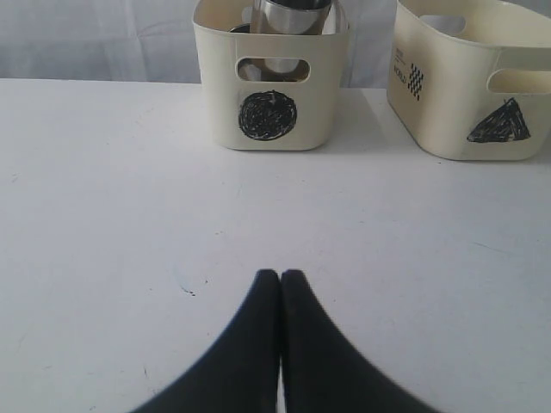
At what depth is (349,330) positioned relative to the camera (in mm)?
306

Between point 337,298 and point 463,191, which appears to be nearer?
point 337,298

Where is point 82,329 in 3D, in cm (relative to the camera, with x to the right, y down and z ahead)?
(-13.4, 10.0, 29.9)

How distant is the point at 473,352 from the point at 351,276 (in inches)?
3.96

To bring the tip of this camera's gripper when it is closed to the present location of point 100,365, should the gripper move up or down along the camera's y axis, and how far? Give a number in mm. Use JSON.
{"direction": "down", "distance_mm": 84}

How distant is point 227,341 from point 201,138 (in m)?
0.476

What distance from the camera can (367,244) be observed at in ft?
1.265

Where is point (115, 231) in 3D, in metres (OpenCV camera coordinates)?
(-0.144, 0.040, 0.387)

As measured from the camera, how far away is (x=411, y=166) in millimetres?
503

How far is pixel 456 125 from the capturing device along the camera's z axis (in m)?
0.481

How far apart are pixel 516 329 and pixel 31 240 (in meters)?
0.398

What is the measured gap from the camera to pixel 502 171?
50.3cm

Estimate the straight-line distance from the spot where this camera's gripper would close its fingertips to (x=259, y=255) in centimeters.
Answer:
25.0

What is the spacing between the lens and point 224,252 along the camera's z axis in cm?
36.9

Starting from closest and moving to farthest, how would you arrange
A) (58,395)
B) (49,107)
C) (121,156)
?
(58,395), (121,156), (49,107)

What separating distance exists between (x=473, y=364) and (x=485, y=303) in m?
0.062

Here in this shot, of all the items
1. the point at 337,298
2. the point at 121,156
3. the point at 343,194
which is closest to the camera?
the point at 337,298

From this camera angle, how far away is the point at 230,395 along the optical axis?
0.206ft

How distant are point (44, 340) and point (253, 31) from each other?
1.141 ft

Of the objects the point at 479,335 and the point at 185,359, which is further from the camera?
the point at 479,335

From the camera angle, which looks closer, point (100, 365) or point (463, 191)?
point (100, 365)

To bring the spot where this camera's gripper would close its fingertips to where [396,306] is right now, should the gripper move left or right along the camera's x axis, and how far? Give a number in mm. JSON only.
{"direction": "right", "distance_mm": 92}

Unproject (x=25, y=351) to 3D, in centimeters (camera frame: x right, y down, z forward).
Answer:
(-16.5, 10.9, 28.4)

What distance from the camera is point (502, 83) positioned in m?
0.469

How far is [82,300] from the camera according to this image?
32.0 centimetres

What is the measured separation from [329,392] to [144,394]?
23.9 centimetres

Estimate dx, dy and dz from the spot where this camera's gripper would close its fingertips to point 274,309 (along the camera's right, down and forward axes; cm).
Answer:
(-0.2, -0.5, -2.7)
